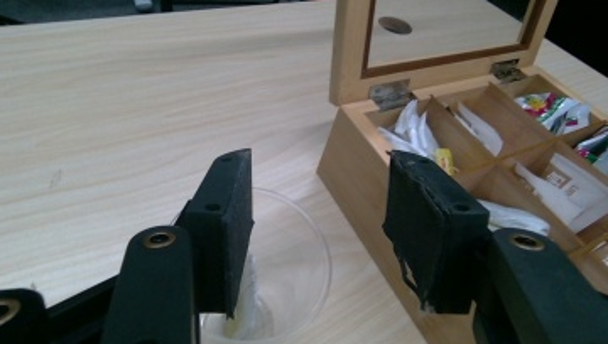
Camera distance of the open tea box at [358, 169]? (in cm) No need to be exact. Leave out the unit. 26
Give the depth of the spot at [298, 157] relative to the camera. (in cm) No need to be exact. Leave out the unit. 32
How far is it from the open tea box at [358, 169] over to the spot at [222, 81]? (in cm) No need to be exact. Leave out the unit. 19
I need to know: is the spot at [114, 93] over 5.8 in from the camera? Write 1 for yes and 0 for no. 1
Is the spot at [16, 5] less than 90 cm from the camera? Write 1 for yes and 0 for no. 0
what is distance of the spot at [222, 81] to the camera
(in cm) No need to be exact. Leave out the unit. 36
